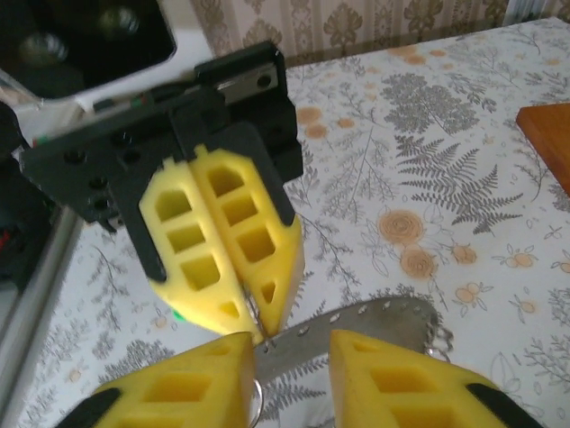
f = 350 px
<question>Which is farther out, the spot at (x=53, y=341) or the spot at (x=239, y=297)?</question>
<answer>the spot at (x=53, y=341)</answer>
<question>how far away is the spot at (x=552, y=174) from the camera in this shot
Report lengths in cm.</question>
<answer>33.6 cm</answer>
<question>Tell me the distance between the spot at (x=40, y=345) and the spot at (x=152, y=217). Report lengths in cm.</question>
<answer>26.9 cm</answer>
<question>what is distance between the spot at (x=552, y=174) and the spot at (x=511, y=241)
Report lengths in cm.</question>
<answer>10.3 cm</answer>
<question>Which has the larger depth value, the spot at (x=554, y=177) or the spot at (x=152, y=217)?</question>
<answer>the spot at (x=554, y=177)</answer>
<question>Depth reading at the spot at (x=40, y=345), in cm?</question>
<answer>29.4 cm</answer>
